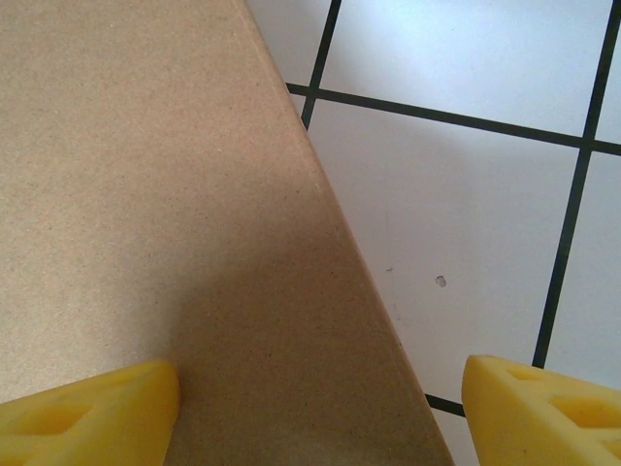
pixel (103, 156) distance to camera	106 millimeters.
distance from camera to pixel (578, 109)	134 millimeters.
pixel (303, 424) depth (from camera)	91 millimeters.
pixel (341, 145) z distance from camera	145 millimeters.
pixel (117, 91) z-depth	107 millimeters.
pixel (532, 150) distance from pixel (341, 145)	68 millimeters.
